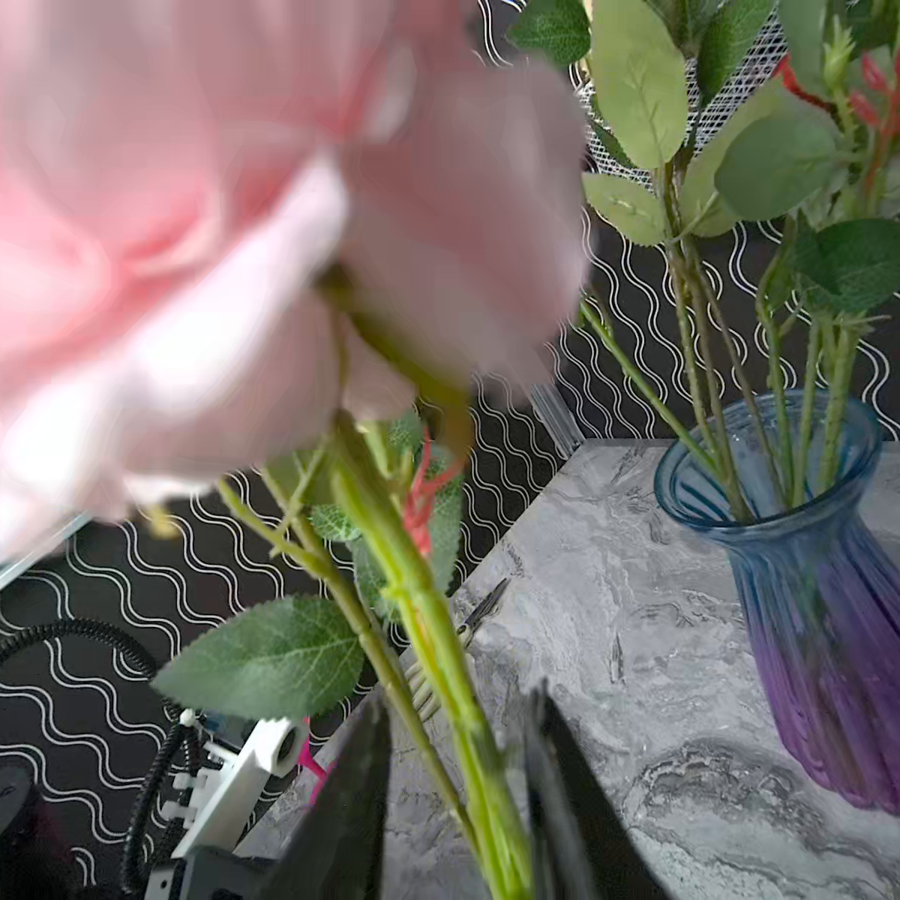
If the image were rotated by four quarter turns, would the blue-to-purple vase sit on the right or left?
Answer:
Right.
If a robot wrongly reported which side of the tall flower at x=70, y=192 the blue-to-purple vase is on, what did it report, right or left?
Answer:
Left.
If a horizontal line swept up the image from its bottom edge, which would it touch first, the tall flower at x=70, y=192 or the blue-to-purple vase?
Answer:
The blue-to-purple vase.
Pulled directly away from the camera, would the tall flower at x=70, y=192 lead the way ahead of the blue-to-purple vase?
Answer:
No.
